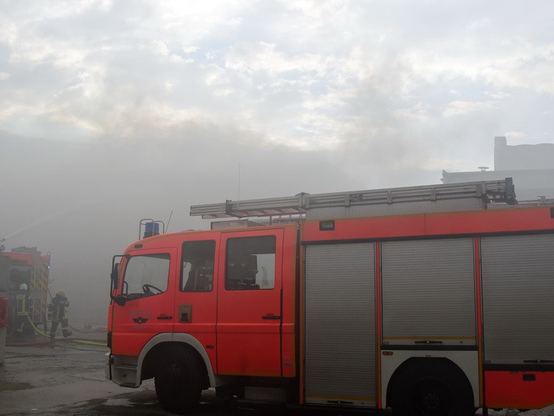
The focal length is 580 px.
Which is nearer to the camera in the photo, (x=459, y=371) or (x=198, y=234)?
(x=459, y=371)

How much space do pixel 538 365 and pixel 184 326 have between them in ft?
14.2

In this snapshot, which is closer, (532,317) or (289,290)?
(532,317)

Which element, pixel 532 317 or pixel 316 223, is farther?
pixel 316 223

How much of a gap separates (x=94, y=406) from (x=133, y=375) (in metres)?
0.86

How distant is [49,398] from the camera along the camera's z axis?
8.82 meters

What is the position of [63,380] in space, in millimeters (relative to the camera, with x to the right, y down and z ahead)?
(-3820, 3090, 10520)

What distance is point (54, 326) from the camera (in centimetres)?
1778

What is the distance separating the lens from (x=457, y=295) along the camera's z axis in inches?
248

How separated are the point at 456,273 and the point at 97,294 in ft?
99.3

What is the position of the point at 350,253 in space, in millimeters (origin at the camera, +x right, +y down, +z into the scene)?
(887, 547, 6947)

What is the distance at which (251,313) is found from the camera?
7.29 metres

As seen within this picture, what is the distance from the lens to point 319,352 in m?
6.87

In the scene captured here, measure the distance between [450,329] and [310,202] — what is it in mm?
2394

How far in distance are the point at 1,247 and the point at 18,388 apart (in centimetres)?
1506

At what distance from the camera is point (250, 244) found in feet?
24.7

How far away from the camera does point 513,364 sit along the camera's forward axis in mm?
5978

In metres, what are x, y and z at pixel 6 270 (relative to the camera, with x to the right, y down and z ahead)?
(-6.10, 1.40, 13.32)

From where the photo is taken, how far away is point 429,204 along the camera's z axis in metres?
6.87

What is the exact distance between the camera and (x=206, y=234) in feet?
25.9

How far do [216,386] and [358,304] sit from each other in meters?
2.20
